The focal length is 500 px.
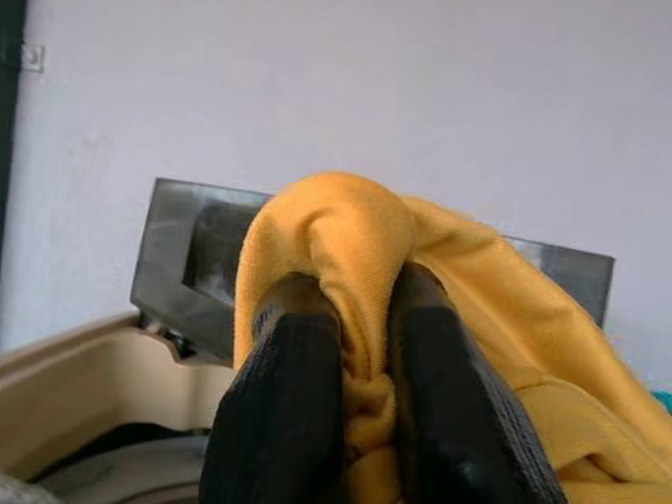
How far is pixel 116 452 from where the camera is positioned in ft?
1.456

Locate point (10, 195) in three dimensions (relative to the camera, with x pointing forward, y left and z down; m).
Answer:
(0.778, 0.516, -0.090)

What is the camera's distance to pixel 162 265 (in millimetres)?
471

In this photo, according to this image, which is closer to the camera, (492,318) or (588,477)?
(588,477)

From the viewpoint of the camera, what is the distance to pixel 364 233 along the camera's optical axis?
8.0cm

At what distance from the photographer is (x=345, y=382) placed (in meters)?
0.069

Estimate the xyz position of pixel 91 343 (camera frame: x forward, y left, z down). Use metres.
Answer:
(0.431, 0.213, 0.080)

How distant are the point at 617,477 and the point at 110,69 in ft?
2.783

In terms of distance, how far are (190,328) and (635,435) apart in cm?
42.1

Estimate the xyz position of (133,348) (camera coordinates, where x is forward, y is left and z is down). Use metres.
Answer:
(0.457, 0.187, 0.089)

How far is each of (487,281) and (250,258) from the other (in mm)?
54

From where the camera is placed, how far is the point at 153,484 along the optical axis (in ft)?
1.383

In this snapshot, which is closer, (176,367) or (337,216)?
(337,216)

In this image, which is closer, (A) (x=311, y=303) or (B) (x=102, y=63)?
(A) (x=311, y=303)

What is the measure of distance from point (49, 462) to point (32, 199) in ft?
1.712

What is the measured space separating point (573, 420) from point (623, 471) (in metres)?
0.010

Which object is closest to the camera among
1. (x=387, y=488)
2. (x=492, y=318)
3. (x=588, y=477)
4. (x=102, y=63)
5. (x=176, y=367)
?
(x=387, y=488)

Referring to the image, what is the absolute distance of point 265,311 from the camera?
7.9 centimetres

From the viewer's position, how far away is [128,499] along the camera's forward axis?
0.404m

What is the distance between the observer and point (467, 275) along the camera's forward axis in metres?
0.113

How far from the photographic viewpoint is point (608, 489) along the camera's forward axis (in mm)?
83

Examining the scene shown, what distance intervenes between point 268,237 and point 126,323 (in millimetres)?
426

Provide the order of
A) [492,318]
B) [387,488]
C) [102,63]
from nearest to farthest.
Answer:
[387,488] → [492,318] → [102,63]
